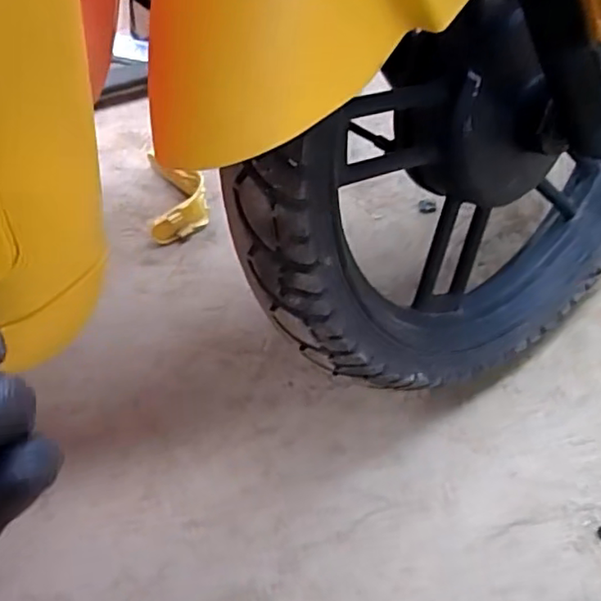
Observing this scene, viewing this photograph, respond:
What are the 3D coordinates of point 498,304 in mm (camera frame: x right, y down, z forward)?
(149, 3, 466)

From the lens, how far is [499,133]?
0.36 meters

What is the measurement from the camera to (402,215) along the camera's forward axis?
58.4 centimetres

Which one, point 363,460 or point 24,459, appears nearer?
point 24,459

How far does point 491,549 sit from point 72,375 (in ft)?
1.16

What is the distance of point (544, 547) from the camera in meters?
0.43

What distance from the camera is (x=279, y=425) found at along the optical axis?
1.585 feet

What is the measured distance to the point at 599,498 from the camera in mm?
447

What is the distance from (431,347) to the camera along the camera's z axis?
41.2cm

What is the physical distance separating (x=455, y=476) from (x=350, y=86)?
31.6 cm

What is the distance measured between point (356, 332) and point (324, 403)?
6.21 inches

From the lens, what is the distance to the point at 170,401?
0.50 meters

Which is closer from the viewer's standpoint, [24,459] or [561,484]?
[24,459]

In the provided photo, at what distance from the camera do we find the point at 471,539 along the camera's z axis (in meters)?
0.44

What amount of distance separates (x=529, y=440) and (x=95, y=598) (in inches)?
13.21

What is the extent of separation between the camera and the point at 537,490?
453mm

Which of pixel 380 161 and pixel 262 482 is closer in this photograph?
pixel 380 161

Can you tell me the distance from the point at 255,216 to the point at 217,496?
0.26 meters

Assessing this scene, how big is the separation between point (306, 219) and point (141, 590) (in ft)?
0.99

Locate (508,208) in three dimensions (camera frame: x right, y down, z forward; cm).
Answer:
(19.2, -8.5, 57.3)

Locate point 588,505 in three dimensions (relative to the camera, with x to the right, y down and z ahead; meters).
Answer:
(0.207, 0.147, 0.444)

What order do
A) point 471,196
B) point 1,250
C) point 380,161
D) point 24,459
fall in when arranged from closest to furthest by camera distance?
point 24,459, point 1,250, point 380,161, point 471,196

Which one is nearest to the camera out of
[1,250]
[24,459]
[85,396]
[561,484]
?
[24,459]
